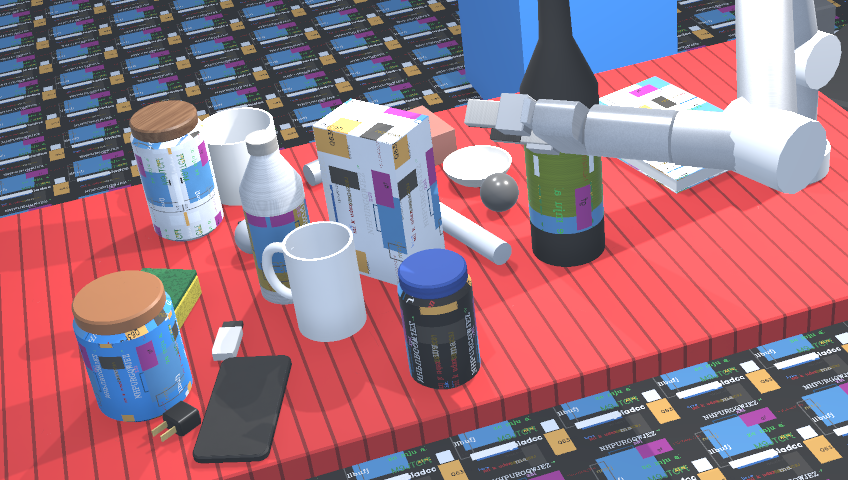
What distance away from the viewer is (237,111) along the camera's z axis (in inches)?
60.03

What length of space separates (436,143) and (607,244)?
0.881 ft

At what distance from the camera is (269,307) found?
1.313 meters

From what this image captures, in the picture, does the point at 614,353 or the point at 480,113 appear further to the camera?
the point at 614,353

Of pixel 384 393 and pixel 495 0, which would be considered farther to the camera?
pixel 495 0

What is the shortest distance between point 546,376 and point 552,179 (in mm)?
204

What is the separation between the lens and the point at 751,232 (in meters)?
1.329

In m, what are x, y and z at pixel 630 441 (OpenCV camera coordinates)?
(0.343, 0.334, 2.136)

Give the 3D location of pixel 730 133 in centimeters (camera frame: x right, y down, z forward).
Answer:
(23.3, -8.1, 97.9)

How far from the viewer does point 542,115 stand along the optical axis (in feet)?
3.370

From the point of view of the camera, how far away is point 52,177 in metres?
3.149

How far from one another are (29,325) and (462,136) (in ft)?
1.829

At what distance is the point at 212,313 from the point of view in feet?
4.317

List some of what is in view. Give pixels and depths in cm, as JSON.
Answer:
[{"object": "phone", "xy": [243, 410], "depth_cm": 116.7}, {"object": "jar", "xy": [131, 345], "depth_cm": 113.1}]

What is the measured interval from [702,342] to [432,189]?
12.07 inches

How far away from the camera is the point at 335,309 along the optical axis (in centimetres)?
123.4

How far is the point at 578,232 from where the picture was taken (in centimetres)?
129.2

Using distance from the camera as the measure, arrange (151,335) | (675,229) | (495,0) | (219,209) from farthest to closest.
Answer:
(495,0), (219,209), (675,229), (151,335)
